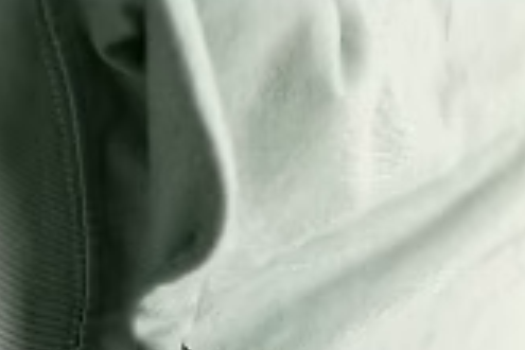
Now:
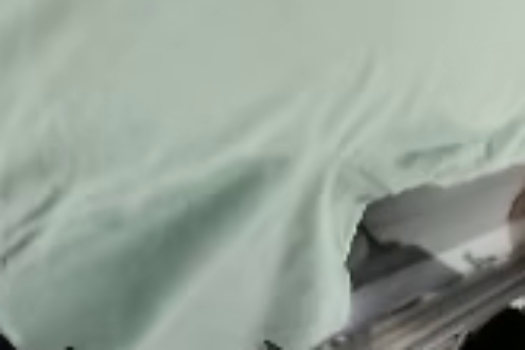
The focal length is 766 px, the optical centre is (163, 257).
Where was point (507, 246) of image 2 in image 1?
out of view
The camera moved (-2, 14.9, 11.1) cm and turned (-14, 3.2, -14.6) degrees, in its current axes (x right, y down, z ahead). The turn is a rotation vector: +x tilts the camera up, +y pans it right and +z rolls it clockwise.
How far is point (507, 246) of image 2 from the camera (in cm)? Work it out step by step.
In image 1: out of view, so can't triangulate
Depth by eye ≈ 63.0 cm
